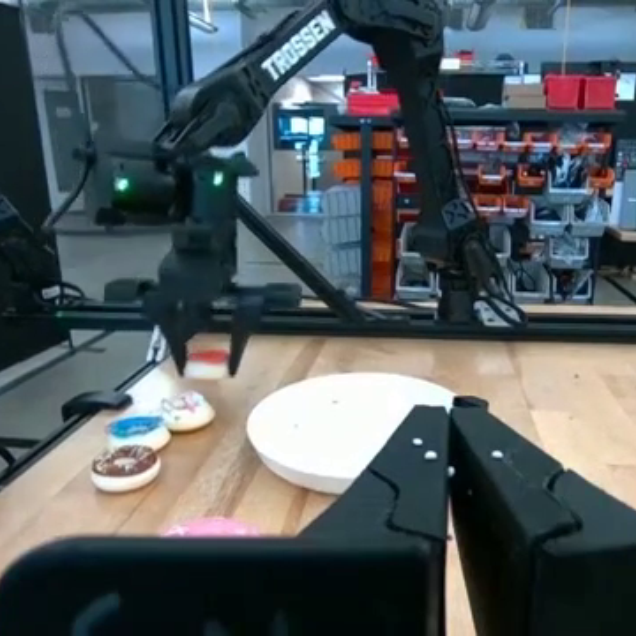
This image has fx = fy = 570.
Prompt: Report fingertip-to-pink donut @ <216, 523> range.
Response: About 29.1 centimetres.

